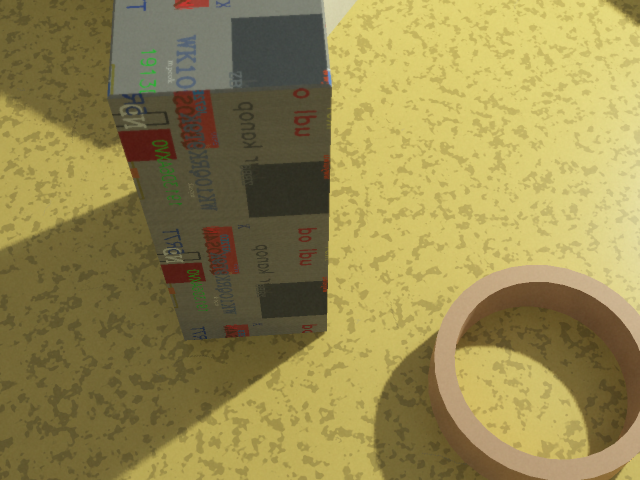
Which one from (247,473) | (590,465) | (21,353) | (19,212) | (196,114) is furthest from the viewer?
(19,212)

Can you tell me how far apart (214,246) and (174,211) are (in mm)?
27

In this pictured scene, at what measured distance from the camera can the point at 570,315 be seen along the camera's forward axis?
396 millimetres

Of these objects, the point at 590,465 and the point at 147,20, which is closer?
the point at 147,20

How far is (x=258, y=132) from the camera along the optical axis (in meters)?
0.265

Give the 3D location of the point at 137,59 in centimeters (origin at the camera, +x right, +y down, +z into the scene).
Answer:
(-5.1, -5.1, 25.3)

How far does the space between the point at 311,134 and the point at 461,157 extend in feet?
0.614

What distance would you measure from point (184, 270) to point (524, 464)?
0.485 ft

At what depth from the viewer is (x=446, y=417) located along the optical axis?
1.167 feet

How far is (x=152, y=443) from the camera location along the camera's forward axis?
1.208 feet

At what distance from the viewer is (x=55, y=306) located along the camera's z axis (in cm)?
39.9

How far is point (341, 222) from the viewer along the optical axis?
42.1 cm

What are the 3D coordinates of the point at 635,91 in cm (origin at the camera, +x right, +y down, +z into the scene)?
(16.2, -7.6, 46.1)

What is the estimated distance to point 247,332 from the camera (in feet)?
1.271

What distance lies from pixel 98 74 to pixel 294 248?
0.196 m

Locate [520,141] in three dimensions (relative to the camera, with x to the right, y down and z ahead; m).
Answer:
(0.099, -0.049, 0.445)

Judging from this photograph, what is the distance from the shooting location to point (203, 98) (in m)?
0.249

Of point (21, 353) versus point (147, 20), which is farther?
point (21, 353)

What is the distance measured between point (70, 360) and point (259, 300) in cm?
9.1

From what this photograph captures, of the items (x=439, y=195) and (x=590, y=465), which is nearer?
(x=590, y=465)

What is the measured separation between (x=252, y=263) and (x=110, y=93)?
105 millimetres

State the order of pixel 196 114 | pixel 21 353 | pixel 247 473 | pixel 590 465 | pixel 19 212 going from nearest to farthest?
pixel 196 114 < pixel 590 465 < pixel 247 473 < pixel 21 353 < pixel 19 212

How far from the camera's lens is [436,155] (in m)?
0.440
